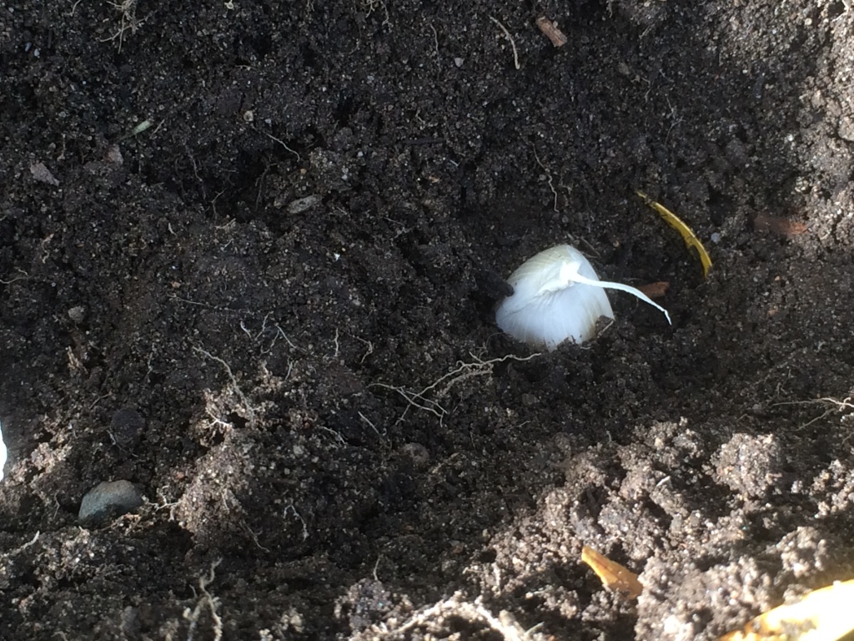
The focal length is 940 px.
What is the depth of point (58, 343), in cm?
18.6
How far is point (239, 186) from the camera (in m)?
0.203
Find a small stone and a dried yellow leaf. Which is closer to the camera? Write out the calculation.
Small stone: at (109, 501), depth ≈ 17.0 cm
Dried yellow leaf: at (681, 230), depth ≈ 21.3 cm
Compare the depths: 17.0 < 21.3
Answer: small stone
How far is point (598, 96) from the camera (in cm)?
21.4
